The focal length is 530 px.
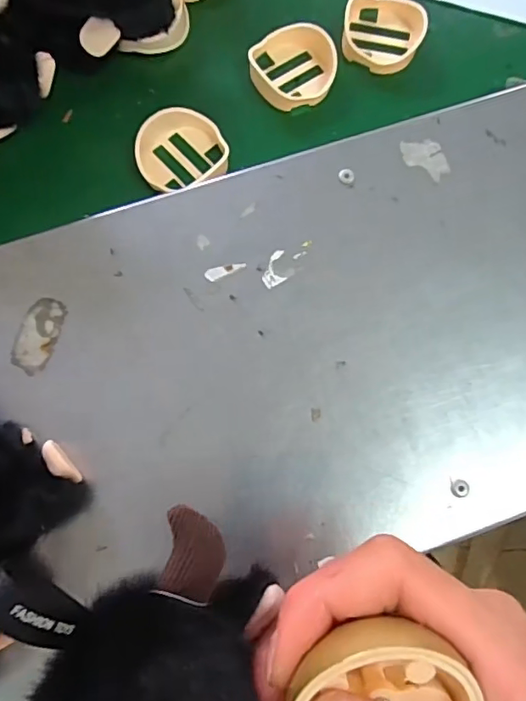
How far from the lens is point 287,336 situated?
30.0 centimetres

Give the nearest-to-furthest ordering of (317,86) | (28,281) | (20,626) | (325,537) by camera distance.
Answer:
1. (20,626)
2. (325,537)
3. (28,281)
4. (317,86)

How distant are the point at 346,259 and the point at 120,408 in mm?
154

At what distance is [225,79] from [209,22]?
48mm

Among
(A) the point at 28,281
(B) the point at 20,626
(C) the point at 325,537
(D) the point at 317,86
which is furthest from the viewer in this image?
(D) the point at 317,86

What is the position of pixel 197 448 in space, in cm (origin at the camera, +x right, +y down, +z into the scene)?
(-3.6, 5.3, 28.7)

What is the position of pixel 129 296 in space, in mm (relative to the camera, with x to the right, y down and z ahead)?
(-76, -31, 303)

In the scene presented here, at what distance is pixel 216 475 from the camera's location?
0.935 feet

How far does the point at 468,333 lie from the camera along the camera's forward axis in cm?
30.1

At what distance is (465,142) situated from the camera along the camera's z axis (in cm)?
32.8

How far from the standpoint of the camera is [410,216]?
12.57 inches

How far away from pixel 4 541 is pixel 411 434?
0.691ft

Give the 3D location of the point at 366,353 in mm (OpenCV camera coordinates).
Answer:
(58, 2, 298)

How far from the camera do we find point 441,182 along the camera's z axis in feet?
1.062

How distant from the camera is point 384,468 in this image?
0.286 metres

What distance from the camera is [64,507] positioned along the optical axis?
26.1 cm

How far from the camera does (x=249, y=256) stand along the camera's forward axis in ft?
1.019

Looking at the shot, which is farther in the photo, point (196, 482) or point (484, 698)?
point (196, 482)

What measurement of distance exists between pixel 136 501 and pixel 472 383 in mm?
194

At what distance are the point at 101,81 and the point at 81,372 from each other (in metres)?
0.208

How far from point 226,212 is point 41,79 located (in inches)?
5.50

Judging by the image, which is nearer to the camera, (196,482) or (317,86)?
(196,482)
